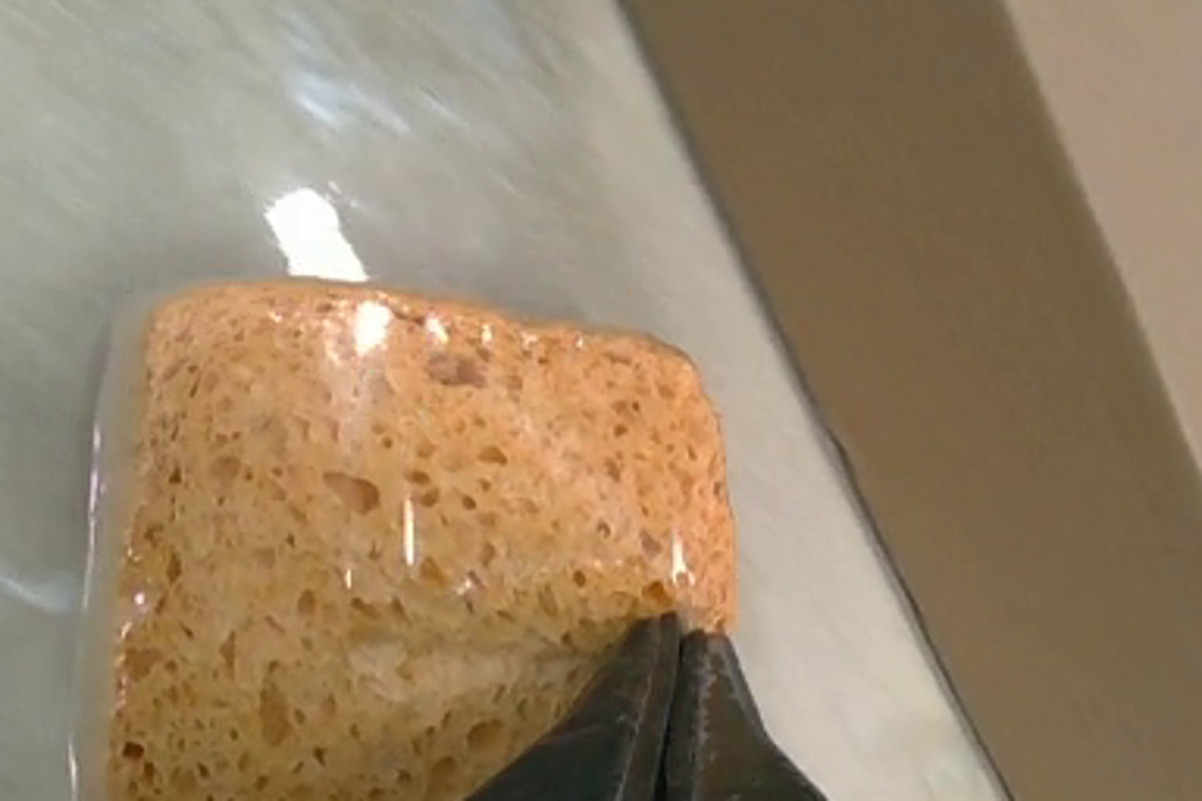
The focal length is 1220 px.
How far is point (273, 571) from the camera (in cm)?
12.4
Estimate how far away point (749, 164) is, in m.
0.172
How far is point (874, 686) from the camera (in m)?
0.194
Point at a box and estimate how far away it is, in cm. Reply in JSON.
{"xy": [1197, 92], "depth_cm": 13.9}
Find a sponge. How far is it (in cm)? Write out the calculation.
Pixel: (395, 514)
Edges: (104, 581), (734, 581)
Apparent size = 734 − 104 = 630 px
Physical size ≈ 6.8 cm
Distance from the camera = focal length × physical size / apparent size = 1220 × 6.8 / 630 = 13.2 cm
